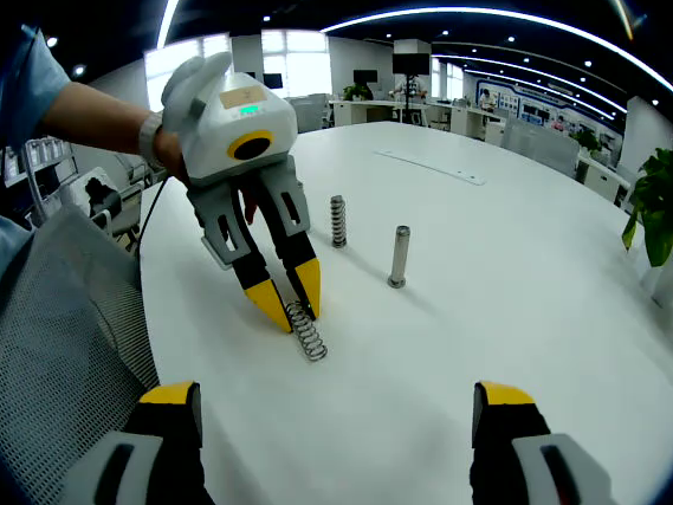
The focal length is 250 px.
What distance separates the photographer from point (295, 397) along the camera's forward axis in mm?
147

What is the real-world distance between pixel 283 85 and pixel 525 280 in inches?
217.01

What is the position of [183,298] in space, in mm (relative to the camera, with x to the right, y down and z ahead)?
(-165, 47, 229)

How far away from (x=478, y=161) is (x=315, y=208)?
1.714 ft

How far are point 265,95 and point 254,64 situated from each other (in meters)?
5.38

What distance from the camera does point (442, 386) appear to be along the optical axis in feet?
0.47

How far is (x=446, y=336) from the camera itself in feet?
0.58

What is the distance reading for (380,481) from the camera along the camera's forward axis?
0.316 ft

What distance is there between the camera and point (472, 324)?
0.603ft

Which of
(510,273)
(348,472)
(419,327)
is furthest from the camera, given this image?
(510,273)

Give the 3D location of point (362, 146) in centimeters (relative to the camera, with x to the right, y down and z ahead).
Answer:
(7.6, -31.7, 68.8)

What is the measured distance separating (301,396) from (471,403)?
0.12m

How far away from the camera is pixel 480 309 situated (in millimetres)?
196

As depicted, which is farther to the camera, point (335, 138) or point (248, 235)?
point (335, 138)

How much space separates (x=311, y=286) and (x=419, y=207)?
23.7cm

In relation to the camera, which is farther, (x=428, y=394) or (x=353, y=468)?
(x=428, y=394)

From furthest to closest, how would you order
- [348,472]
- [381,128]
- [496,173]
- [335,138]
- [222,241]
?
[381,128]
[335,138]
[496,173]
[222,241]
[348,472]

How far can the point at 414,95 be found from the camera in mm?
3585

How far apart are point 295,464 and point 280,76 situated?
5.44 meters

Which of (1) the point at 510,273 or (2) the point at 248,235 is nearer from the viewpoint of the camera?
(2) the point at 248,235

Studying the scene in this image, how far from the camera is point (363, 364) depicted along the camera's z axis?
0.543ft

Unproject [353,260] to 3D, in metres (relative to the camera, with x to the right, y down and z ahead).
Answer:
(0.018, 0.009, 0.263)

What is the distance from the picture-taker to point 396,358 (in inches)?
6.58
